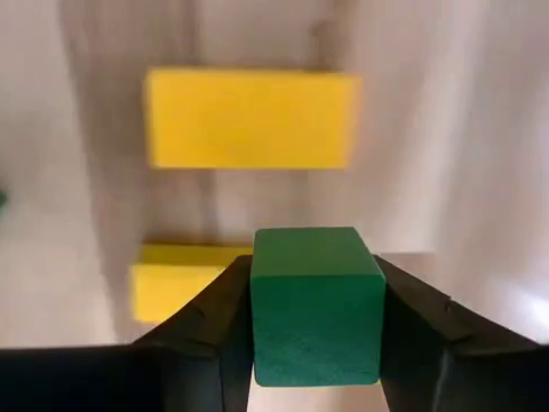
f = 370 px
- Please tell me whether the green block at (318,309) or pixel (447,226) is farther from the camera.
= pixel (447,226)
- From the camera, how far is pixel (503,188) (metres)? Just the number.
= 0.153
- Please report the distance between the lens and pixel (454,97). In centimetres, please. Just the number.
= 13.6
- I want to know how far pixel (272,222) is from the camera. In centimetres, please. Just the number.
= 14.7
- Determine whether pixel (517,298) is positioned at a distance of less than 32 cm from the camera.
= yes
